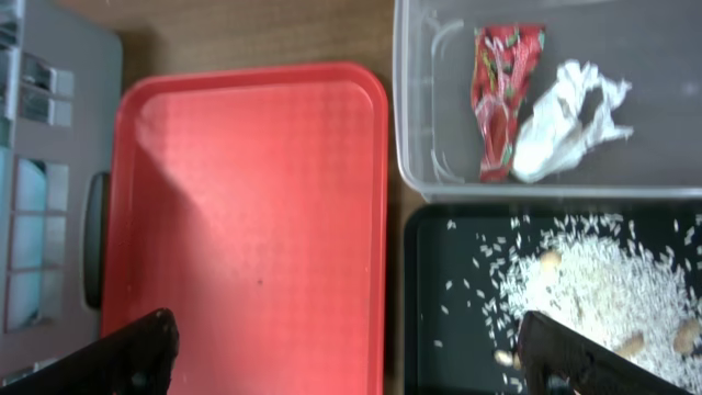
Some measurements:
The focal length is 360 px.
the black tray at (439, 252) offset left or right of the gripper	Right 7.9 centimeters.
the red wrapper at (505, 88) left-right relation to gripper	Right.
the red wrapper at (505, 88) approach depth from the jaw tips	23.5 centimeters.
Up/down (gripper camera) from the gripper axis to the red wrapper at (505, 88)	Up.
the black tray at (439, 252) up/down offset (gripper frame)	Down 10.3 centimeters.
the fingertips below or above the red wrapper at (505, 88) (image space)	Below.
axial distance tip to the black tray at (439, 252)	19.2 centimeters.
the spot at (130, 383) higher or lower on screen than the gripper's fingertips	Lower.
